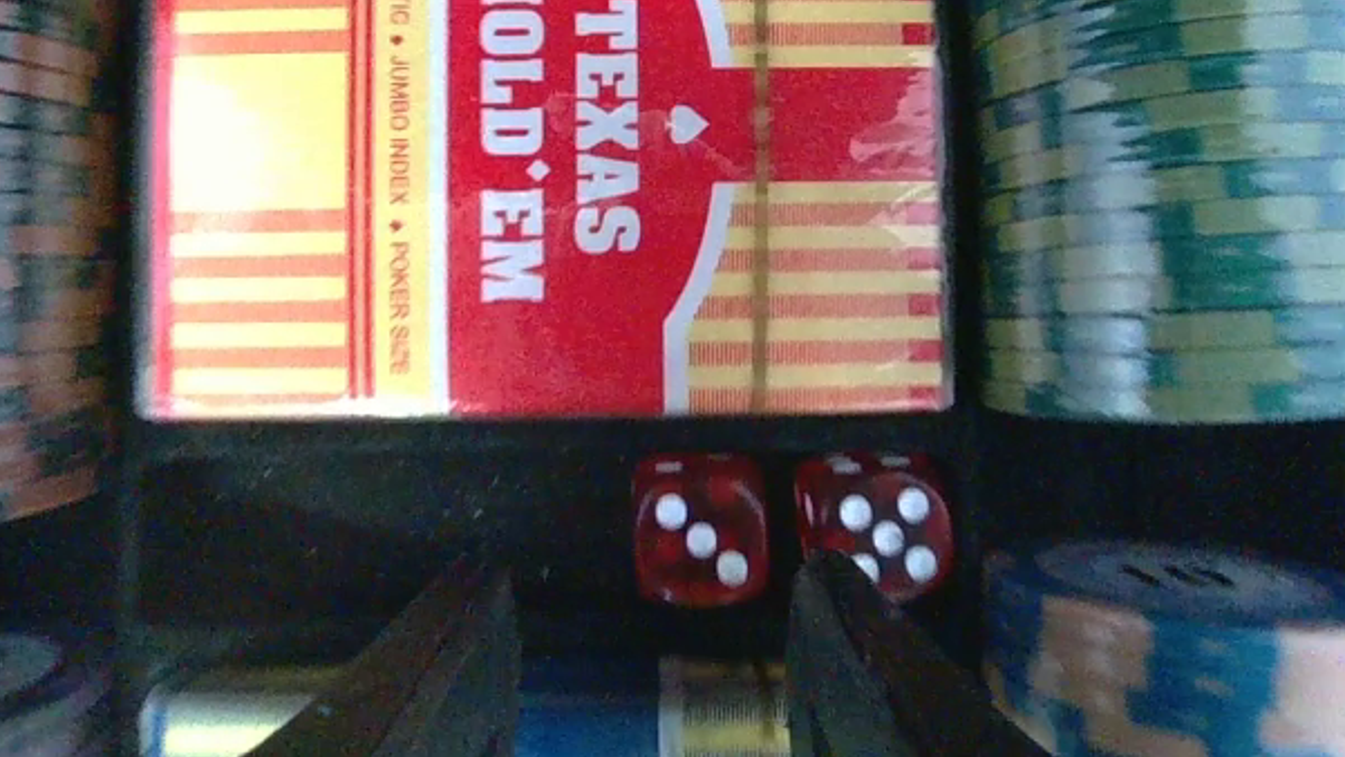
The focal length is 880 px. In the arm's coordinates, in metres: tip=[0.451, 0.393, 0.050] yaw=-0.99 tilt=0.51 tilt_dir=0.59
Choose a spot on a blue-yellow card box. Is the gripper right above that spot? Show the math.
Blue-yellow card box: pixel (641, 735)
Spot straight below the gripper: (651, 574)
Error right in the picture ≈ -0.001 m
Error up in the picture ≈ -0.017 m
Picture right, in the arm's axes = (cos(yaw), sin(yaw)) = (cos(-0.99), sin(-0.99)) = (0.549, -0.836)
Picture up, in the arm's axes = (-sin(yaw), cos(yaw)) = (0.836, 0.549)
Move = error right * picture right + error up * picture up = -0.001 * (0.549, -0.836) + (-0.017) * (0.836, 0.549) = (-0.015, -0.008) m
Goal = tip + move = (0.451, 0.393) + (-0.015, -0.008) = (0.436, 0.385) m
Distance to move = sqrt((-0.015)^2 + (-0.008)^2) = 0.017 m
Lined up (within 0.02 m)? 0.017 < 0.02, so yes
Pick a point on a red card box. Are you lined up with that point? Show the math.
Red card box: pixel (538, 131)
Spot straight below the gripper: (651, 574)
Error right in the picture ≈ -0.013 m
Error up in the picture ≈ 0.051 m
Picture right, in the arm's axes = (cos(yaw), sin(yaw)) = (cos(-0.99), sin(-0.99)) = (0.549, -0.836)
Picture up, in the arm's axes = (-sin(yaw), cos(yaw)) = (0.836, 0.549)
Move = error right * picture right + error up * picture up = -0.013 * (0.549, -0.836) + 0.051 * (0.836, 0.549) = (0.035, 0.039) m
Goal = tip + move = (0.451, 0.393) + (0.035, 0.039) = (0.486, 0.432) m
Distance to move = sqrt(0.035^2 + 0.039^2) = 0.052 m
Lined up (within 0.02 m)? 0.052 >= 0.02, so no
